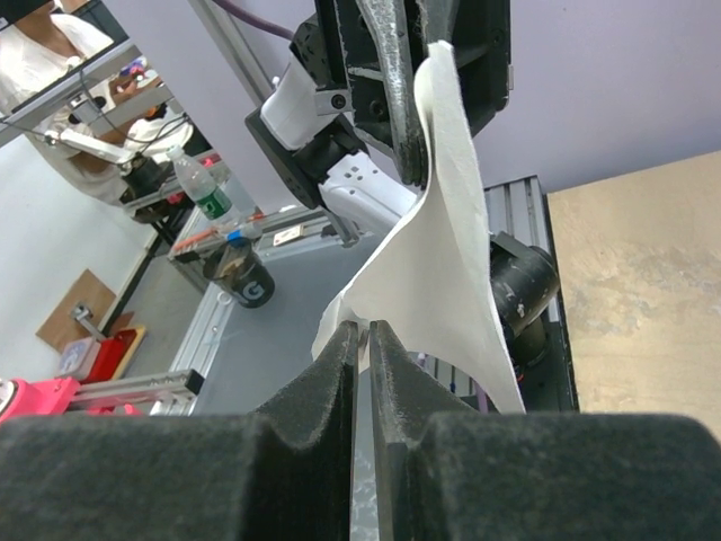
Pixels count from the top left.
Please tell me the depth of the surface at [300, 30] as seen from the camera.
[A] 12.5in
[B] 3.2in
[C] 24.7in
[D] 6.4in
Answer: A
I need the depth offset of the surface at [98, 292] relative to the surface at [641, 151], please.
[A] 165.5in
[B] 38.8in
[C] 80.2in
[D] 18.8in
Answer: C
Camera-wise, the surface at [69, 388] or the surface at [625, 361], which is closer?
[A] the surface at [625, 361]
[B] the surface at [69, 388]
Answer: A
Which is the far one, the surface at [320, 63] or the surface at [671, 316]?
[A] the surface at [320, 63]
[B] the surface at [671, 316]
Answer: B
